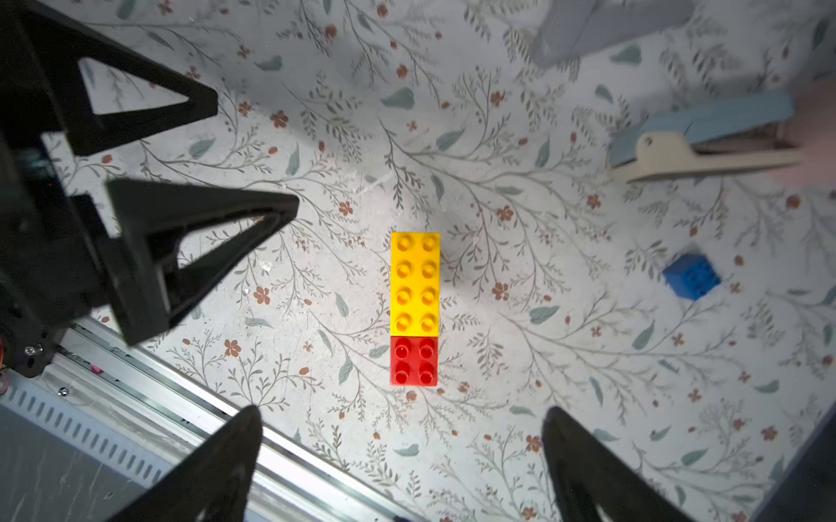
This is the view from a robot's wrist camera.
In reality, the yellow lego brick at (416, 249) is 3 centimetres wide.
